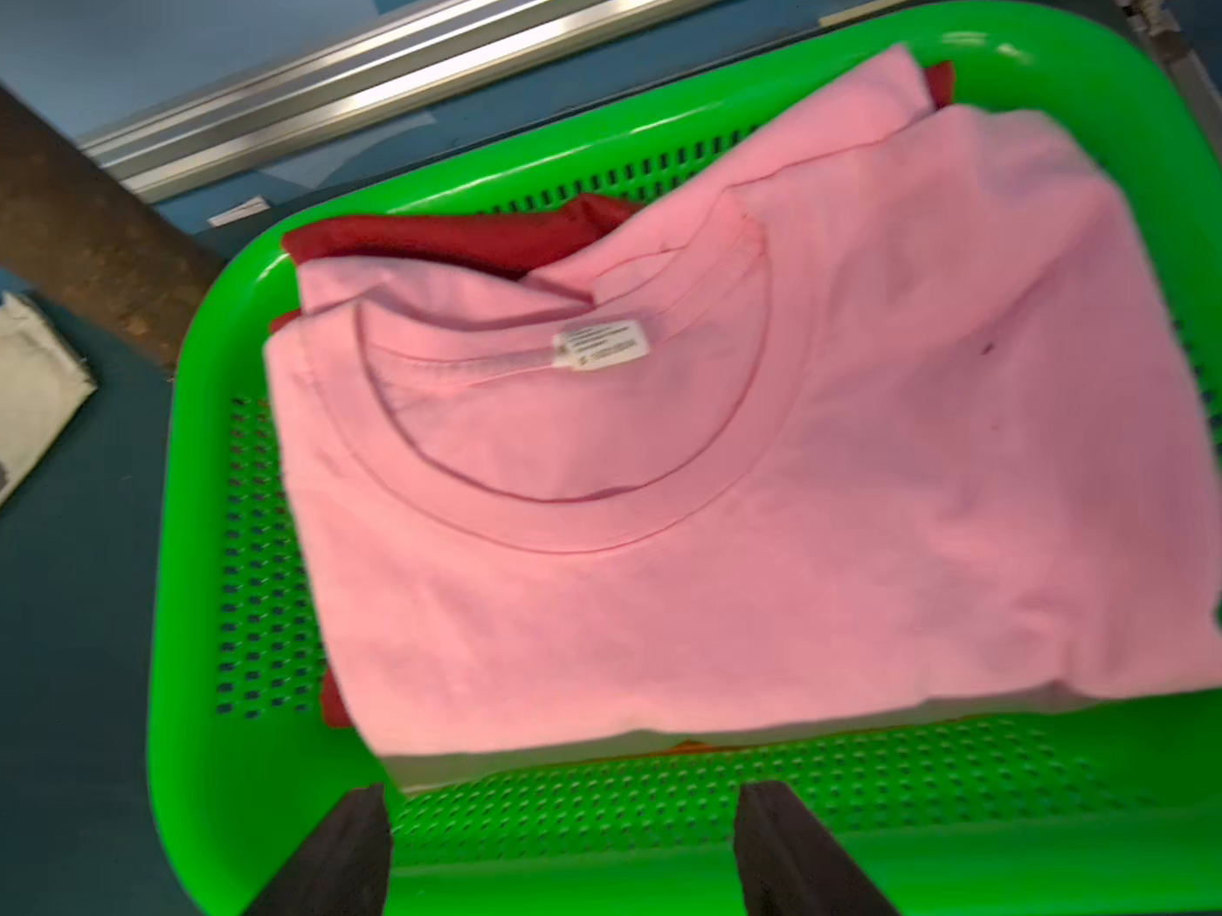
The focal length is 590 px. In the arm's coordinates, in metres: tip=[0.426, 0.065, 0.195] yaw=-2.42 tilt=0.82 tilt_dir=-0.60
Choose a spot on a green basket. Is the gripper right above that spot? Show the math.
Green basket: pixel (1206, 800)
Spot straight below the gripper: (646, 765)
Gap right in the picture ≈ 0.149 m
Gap up in the picture ≈ -0.002 m
Picture right, in the arm's axes = (cos(yaw), sin(yaw)) = (cos(-2.42), sin(-2.42)) = (-0.751, -0.661)
Picture up, in the arm's axes = (-sin(yaw), cos(yaw)) = (0.661, -0.751)
Move = gap right × picture right + gap up × picture up = 0.149 × (-0.751, -0.661) + (-0.002) × (0.661, -0.751) = (-0.113, -0.097) m
Target = tip + move = (0.426, 0.065) + (-0.113, -0.097) = (0.313, -0.032) m
Length of the move = √((-0.113)² + (-0.097)²) = 0.149 m
Lined up (within 0.02 m)? 0.149 ≥ 0.02, so no
